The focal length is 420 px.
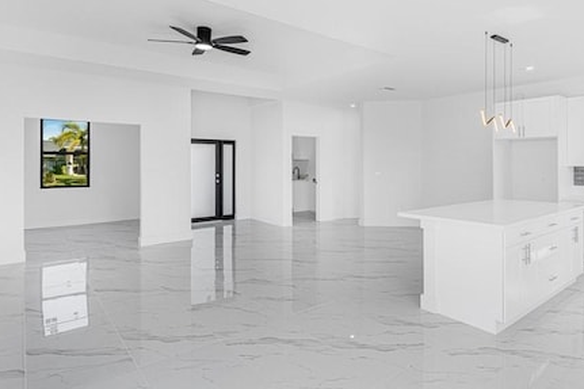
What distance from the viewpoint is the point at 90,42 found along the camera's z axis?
213 inches

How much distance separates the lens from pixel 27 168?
850 centimetres

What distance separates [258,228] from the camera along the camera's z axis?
27.9ft

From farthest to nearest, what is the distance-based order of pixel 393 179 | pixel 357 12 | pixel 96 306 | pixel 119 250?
pixel 393 179, pixel 119 250, pixel 96 306, pixel 357 12

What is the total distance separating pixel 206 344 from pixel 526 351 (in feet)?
7.66

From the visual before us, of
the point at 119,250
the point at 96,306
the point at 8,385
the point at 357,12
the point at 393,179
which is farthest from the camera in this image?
the point at 393,179

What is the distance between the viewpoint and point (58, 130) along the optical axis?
8727 mm

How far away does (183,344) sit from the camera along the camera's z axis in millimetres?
3347

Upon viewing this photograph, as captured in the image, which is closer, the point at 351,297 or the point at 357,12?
the point at 357,12

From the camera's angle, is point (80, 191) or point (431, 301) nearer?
point (431, 301)

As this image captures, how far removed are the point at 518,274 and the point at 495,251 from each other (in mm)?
391

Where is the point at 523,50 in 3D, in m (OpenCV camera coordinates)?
(2.69, -1.66, 4.62)

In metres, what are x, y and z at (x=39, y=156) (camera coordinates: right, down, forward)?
(-4.89, -0.77, 8.62)

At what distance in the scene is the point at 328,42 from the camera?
5105mm

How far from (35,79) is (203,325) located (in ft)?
14.6

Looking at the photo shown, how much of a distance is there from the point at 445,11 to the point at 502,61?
6.96 ft

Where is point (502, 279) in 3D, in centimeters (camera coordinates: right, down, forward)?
(167, 67, 333)

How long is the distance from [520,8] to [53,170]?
28.4ft

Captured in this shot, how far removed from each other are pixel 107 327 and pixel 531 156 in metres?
6.30

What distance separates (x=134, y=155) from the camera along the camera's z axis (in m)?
9.76

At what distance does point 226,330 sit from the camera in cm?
360

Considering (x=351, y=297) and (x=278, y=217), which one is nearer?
(x=351, y=297)

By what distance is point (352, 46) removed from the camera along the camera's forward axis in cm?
511
